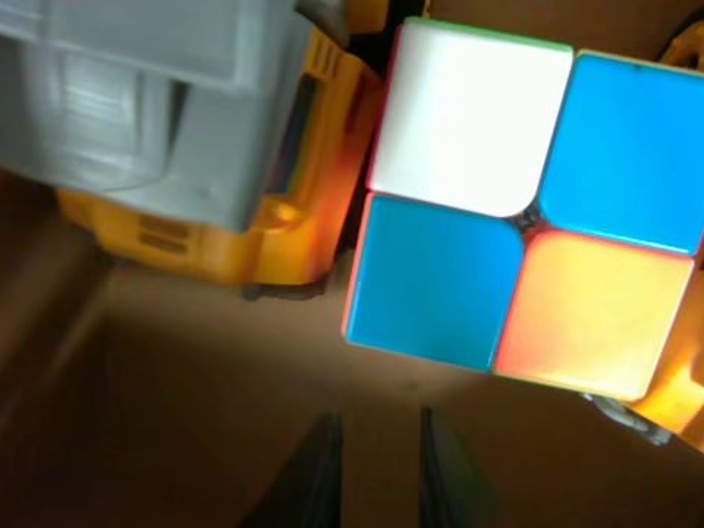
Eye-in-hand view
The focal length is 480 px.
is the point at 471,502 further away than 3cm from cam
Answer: Yes.
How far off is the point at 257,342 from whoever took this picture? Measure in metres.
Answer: 0.137m.
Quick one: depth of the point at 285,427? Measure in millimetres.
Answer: Roughly 142mm from the viewpoint.
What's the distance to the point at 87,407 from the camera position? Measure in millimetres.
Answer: Its depth is about 139mm.
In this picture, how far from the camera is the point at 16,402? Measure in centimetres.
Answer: Its depth is about 11.3cm.
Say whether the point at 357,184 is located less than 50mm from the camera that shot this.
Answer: No.
